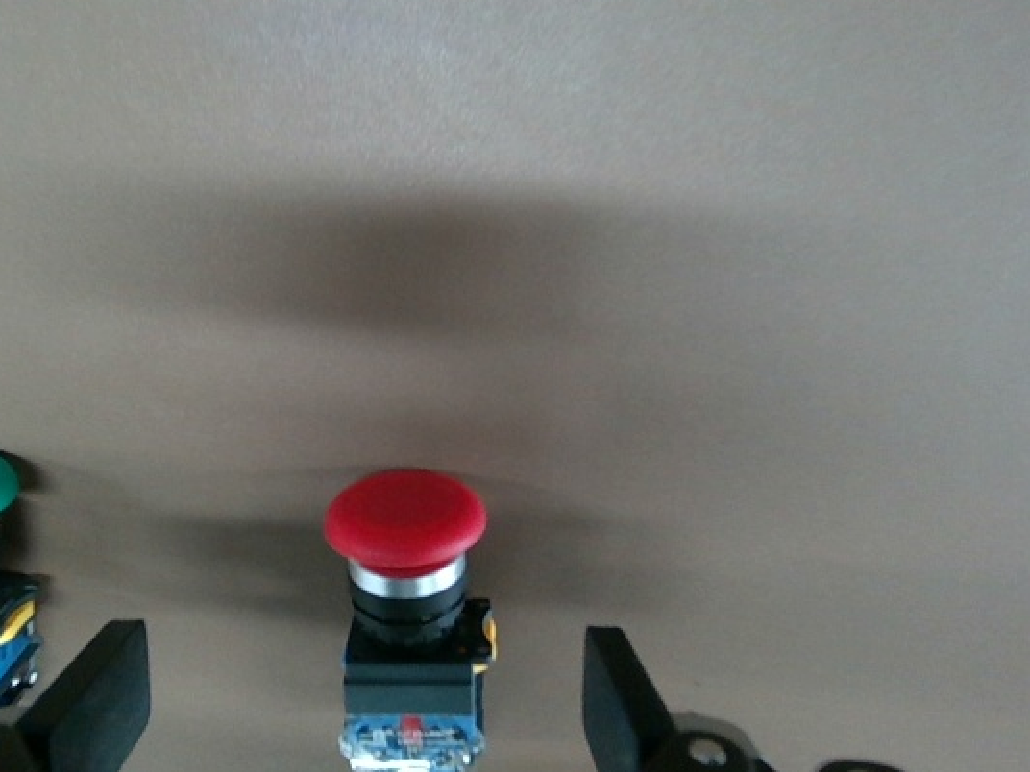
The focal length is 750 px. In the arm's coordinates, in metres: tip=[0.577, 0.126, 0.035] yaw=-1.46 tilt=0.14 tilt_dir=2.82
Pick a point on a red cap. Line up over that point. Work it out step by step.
Red cap: pixel (408, 521)
Where the gripper would land: (378, 613)
Gap right in the picture ≈ 0.006 m
Gap up in the picture ≈ 0.021 m
Picture right, in the arm's axes = (cos(yaw), sin(yaw)) = (cos(-1.46), sin(-1.46)) = (0.111, -0.994)
Picture up, in the arm's axes = (-sin(yaw), cos(yaw)) = (0.994, 0.111)
Move = gap right × picture right + gap up × picture up = 0.006 × (0.111, -0.994) + 0.021 × (0.994, 0.111) = (0.022, -0.004) m
Goal = tip + move = (0.577, 0.126) + (0.022, -0.004) = (0.599, 0.122) m
Length of the move = √(0.022² + (-0.004)²) = 0.022 m
Lined up before the move (within 0.02 m)? 0.022 ≥ 0.02, so no
